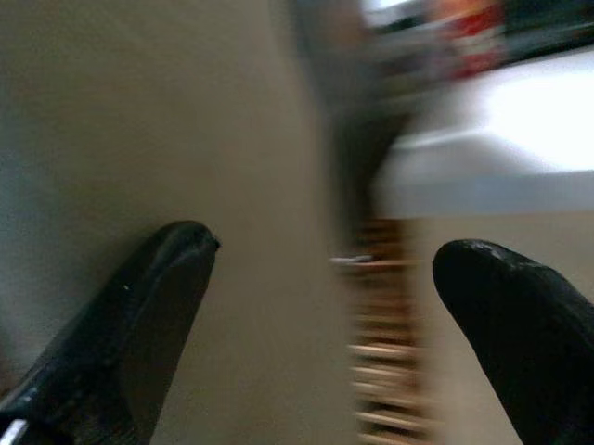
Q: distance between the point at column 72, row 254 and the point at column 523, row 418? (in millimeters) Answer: roughly 93 mm
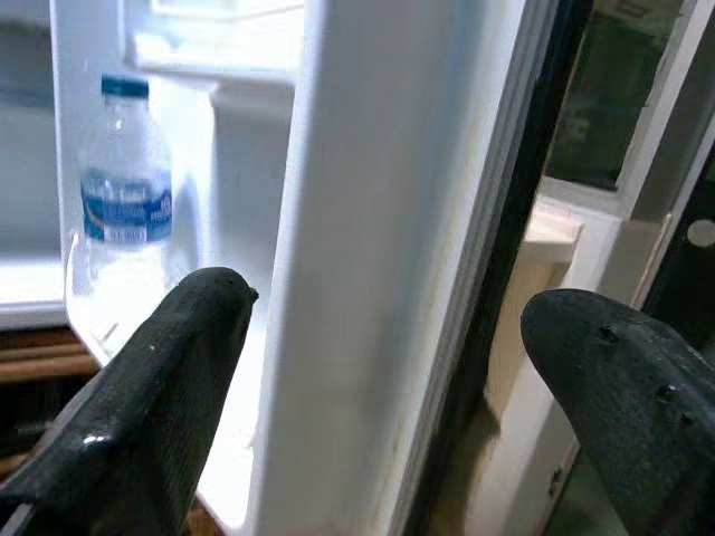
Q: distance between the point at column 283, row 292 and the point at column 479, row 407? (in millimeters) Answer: roughly 132 mm
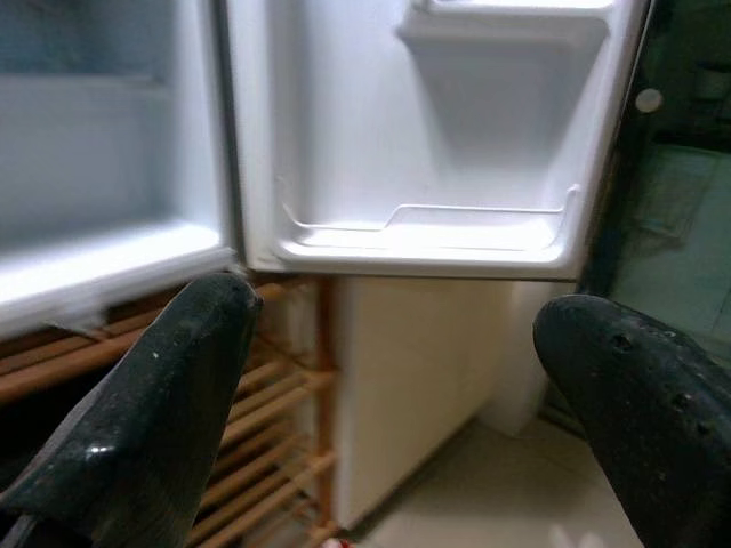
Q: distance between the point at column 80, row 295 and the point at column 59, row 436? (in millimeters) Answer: roughly 525 mm
